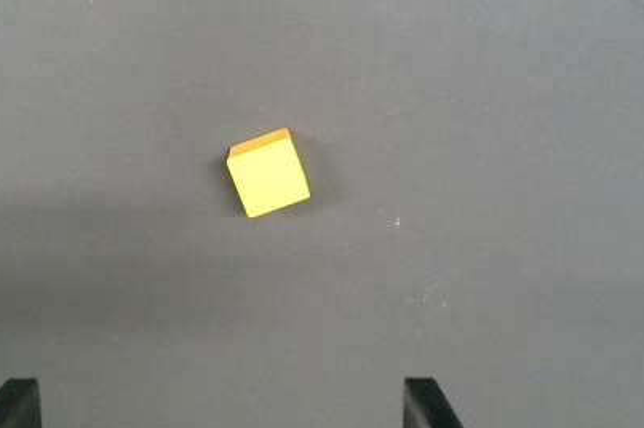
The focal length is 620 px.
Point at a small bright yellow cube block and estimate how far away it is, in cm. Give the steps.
Pixel: (266, 174)
Edges: (255, 138), (279, 209)
Span in the image = √((279 − 255)² + (209 − 138)²) = 75 px
Physical span ≈ 5.8 cm
Distance from the camera = focal length × physical span ÷ span in the image = 620 × 5.8 ÷ 75 = 47.9 cm
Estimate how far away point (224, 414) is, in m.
0.58
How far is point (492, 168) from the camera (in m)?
0.51
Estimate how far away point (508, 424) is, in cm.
57.2
